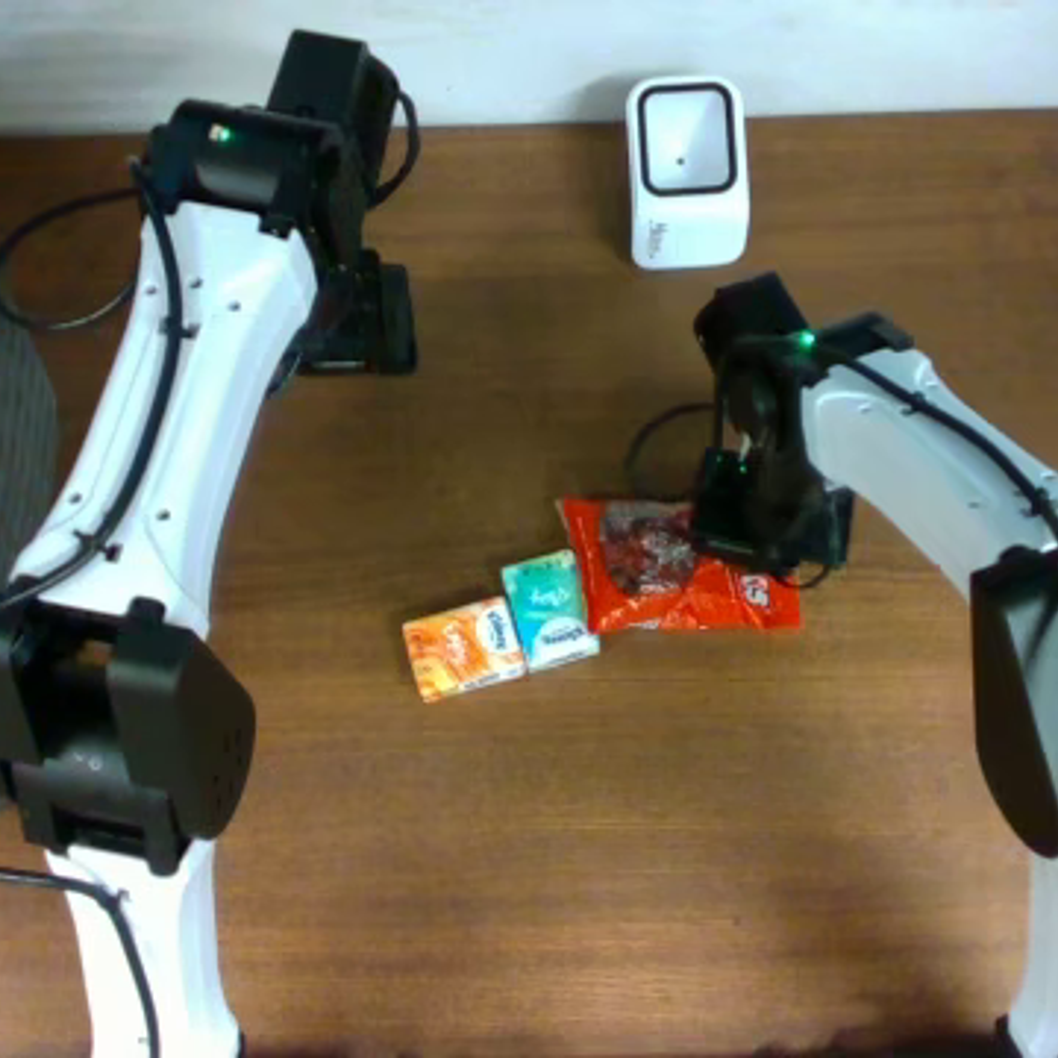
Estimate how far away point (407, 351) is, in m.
0.776
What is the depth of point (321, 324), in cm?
70.0
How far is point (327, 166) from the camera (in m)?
0.575
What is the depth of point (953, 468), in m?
0.581
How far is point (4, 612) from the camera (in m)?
0.485
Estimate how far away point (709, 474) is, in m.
0.862
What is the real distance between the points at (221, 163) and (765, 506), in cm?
38.5
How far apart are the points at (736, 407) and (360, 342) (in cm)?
21.2
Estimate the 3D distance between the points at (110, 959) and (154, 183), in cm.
33.8
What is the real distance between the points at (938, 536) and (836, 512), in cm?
26.4
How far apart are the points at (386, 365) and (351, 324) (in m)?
0.034
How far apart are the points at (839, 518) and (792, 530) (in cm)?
4.8
